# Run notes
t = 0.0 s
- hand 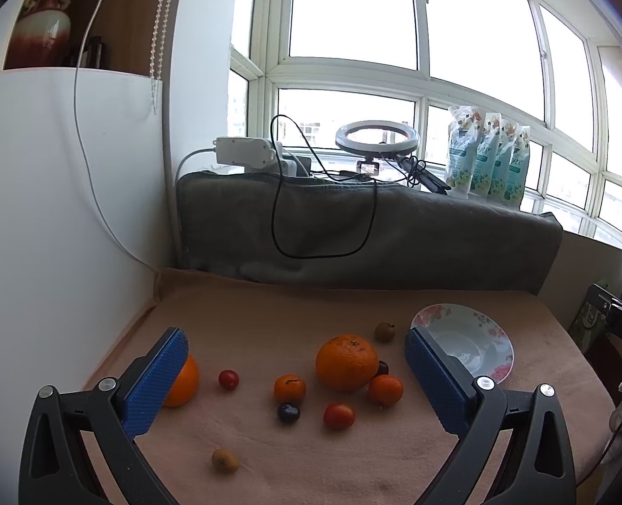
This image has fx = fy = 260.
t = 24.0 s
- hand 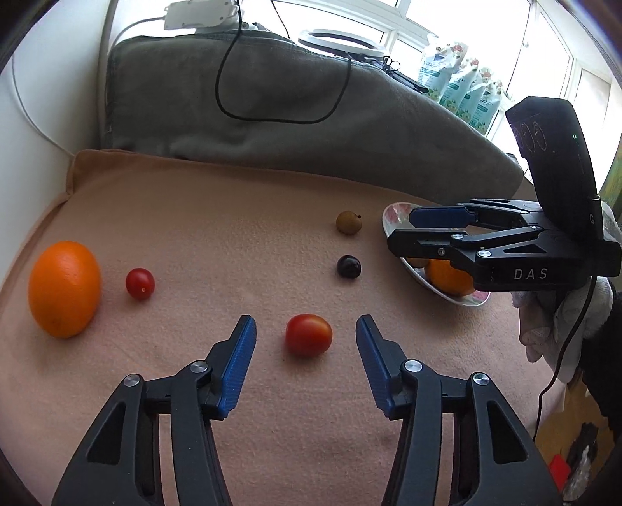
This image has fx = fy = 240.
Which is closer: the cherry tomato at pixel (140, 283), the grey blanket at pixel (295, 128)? The cherry tomato.
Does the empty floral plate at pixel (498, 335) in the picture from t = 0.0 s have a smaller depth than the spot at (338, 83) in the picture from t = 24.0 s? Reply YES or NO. NO.
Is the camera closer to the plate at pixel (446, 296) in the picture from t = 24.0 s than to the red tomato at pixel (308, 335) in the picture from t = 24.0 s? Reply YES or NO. NO.
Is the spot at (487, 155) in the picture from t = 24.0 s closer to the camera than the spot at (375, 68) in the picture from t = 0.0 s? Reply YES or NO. YES.
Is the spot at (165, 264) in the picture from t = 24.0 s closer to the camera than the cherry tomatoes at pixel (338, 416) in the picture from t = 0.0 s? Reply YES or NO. YES.
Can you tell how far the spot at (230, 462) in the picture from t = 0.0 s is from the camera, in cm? About 16.6cm.
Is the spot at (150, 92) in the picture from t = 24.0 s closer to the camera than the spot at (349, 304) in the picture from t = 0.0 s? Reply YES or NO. YES.
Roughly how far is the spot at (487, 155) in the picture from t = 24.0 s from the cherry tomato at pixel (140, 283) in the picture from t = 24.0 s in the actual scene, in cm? About 55.9cm.
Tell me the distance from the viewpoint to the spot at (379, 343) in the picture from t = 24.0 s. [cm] About 9.0cm.
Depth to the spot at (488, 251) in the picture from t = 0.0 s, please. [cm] About 41.0cm.
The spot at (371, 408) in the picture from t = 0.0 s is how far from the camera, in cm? About 25.3cm.
